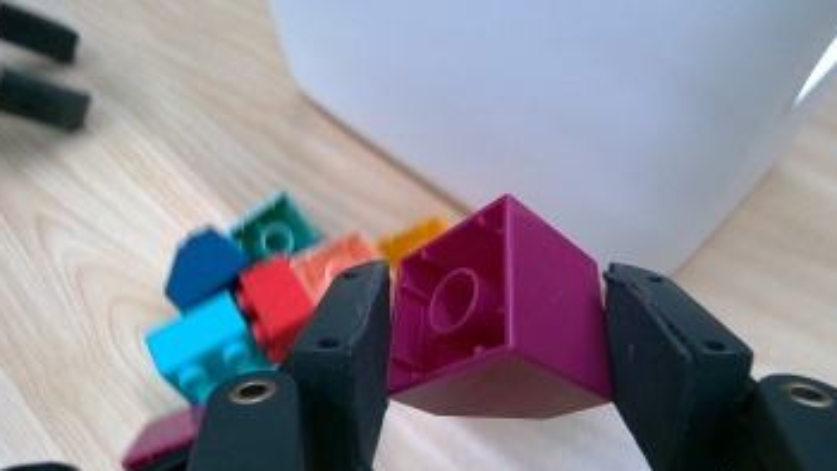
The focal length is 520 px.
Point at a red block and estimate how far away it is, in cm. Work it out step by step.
Position in the image: (271, 295)
Opposite edges: (249, 322), (307, 293)
Size in the image = √((307 - 249)² + (322 - 293)²) = 65 px
True size ≈ 2.4 cm
Depth = focal length · true size / size in the image = 520 · 2.4 / 65 = 19.2 cm
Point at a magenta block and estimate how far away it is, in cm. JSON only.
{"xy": [166, 436], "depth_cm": 16.3}
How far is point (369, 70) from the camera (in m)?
0.23
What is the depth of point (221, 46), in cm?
34.7
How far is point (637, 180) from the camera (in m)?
0.16
